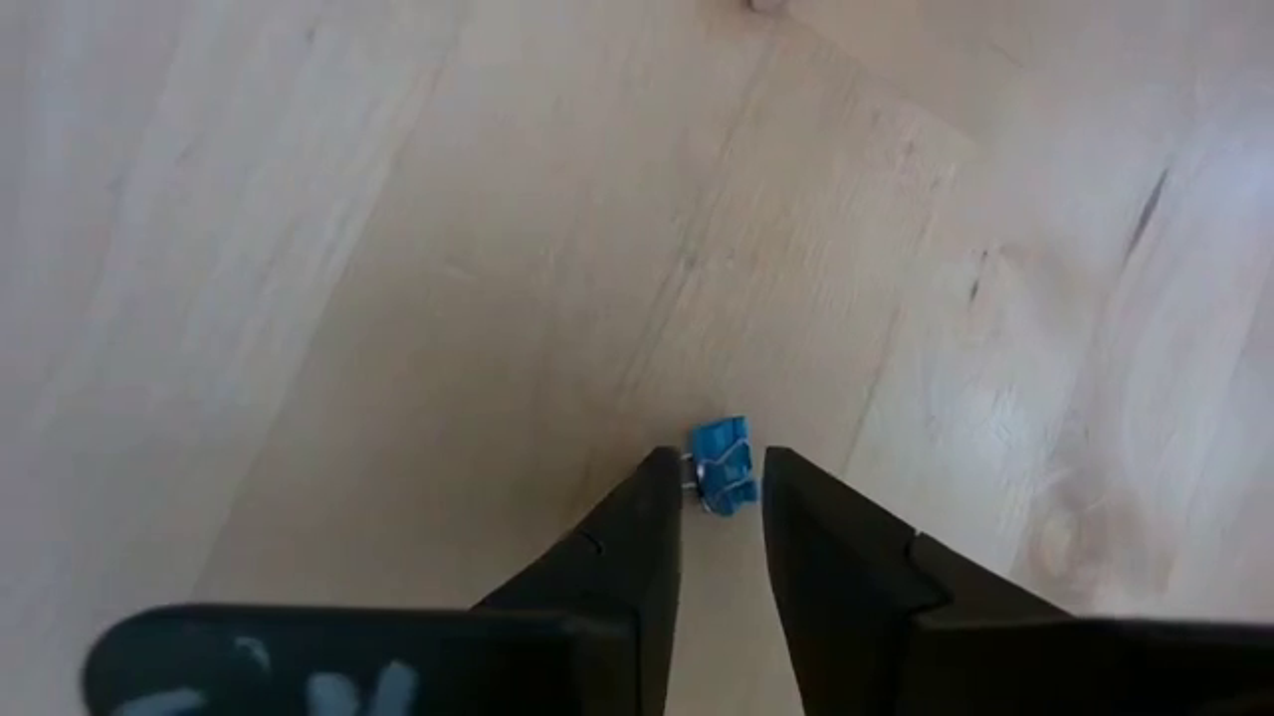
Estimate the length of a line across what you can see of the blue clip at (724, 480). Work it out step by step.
Real size ≈ 1.7 cm
Edge pixels: (716, 421), (729, 515)
Size in the image = sqrt((729 - 716)^2 + (515 - 421)^2) = 95 px
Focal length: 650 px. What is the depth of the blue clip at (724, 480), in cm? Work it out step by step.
Distance from the camera = focal length * real size / size in the image = 650 * 1.7 / 95 = 11.6 cm
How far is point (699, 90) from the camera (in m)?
0.113
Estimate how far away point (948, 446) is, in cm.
13.0
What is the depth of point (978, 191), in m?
0.132
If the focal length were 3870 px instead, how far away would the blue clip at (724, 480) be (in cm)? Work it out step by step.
Distance from the camera = focal length * real size / size in the image = 3870 * 1.7 / 95 = 69.3 cm
